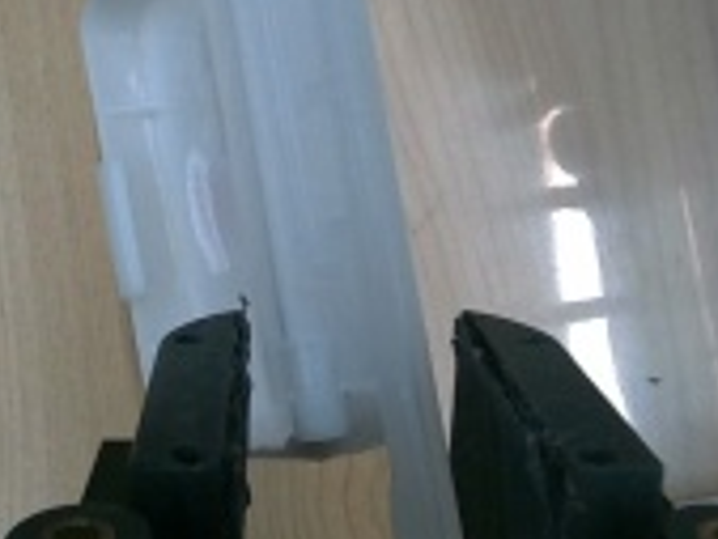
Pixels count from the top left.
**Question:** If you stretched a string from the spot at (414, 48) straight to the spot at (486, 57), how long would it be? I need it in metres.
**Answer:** Around 0.014 m.

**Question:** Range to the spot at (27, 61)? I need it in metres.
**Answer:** 0.183 m from the camera.

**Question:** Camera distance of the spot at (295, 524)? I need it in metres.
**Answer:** 0.175 m, roughly.

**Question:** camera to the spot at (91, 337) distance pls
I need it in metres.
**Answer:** It's 0.178 m away.

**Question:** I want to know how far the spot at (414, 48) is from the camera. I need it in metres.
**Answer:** Its depth is about 0.184 m.

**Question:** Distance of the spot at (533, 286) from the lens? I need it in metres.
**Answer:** I'd estimate 0.180 m.

